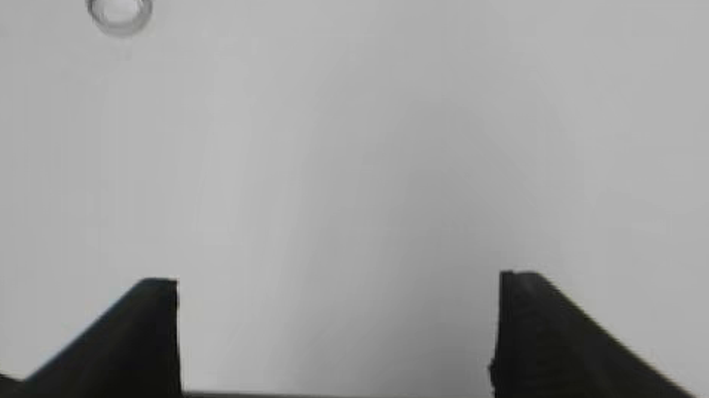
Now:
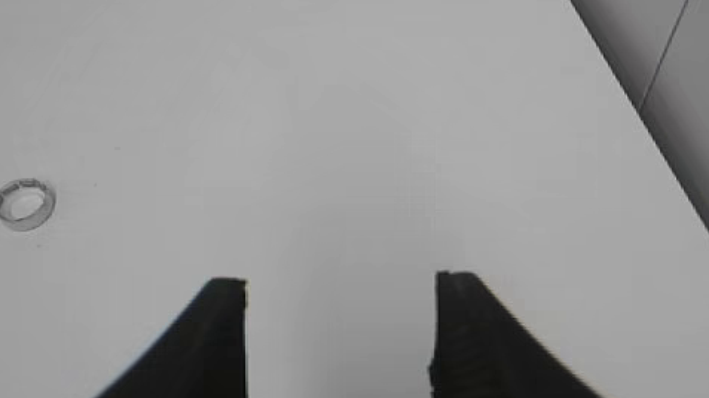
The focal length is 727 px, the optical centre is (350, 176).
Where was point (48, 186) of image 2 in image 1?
out of view
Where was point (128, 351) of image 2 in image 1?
[198, 195]
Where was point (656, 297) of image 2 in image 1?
out of view
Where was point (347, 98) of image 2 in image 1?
out of view
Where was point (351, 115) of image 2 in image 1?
out of view
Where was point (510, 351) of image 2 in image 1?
on the gripper
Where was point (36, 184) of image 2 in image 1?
out of view
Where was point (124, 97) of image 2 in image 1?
out of view
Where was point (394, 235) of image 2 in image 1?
[500, 147]
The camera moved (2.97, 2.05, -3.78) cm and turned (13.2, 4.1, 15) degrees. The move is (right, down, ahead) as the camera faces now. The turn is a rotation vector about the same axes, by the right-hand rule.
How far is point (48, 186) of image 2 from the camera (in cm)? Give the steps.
Same point in image 1: out of view, so can't triangulate
Depth: about 43.1 cm
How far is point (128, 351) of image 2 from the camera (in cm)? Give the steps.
Same point in image 1: (198, 195)
Lens distortion: small
Corrected for the turn = (198, 195) rotated by (-13.2, -4.1, -15) degrees = (169, 416)
Shift in y = 416 - 351 = 65 px
Pixels from centre = 416 - 176 = 240 px
Depth = (focal length * move down - pixels from centre * move ahead) / shift = (727 * 2.05 - 240 * (-3.78)) / 65 = (1490.35 - (-907.2)) / 65 = 2397.55 / 65 = 36.9 cm
